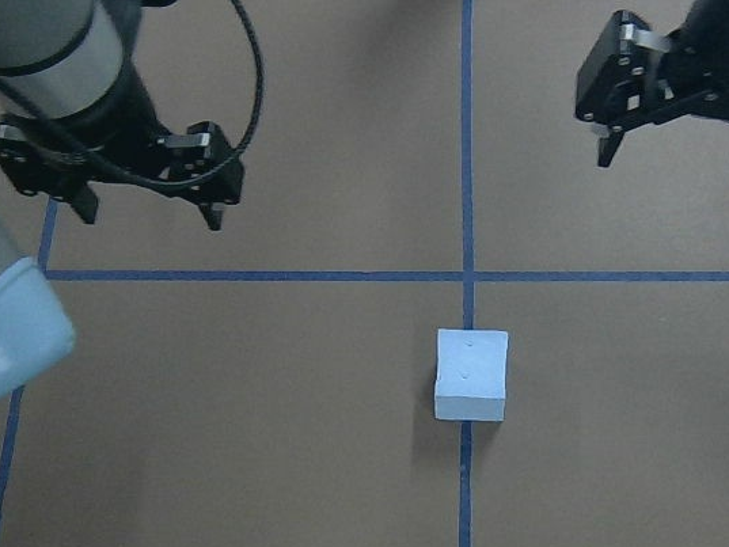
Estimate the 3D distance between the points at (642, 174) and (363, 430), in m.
0.376
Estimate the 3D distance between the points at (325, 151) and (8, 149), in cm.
38.8
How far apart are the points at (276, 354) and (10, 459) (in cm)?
24.4
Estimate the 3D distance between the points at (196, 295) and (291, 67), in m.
0.270
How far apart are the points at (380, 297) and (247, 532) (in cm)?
24.7
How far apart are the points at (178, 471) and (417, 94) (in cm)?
44.7
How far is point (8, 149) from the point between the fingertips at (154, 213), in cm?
11.4
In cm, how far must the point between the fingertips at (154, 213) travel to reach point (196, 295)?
20.7
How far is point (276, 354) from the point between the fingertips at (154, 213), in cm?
21.0
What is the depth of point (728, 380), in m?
0.862
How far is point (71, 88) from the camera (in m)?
0.501
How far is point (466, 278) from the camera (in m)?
0.900
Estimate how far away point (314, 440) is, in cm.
84.2
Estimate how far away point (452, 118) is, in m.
0.970
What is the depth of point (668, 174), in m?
0.940
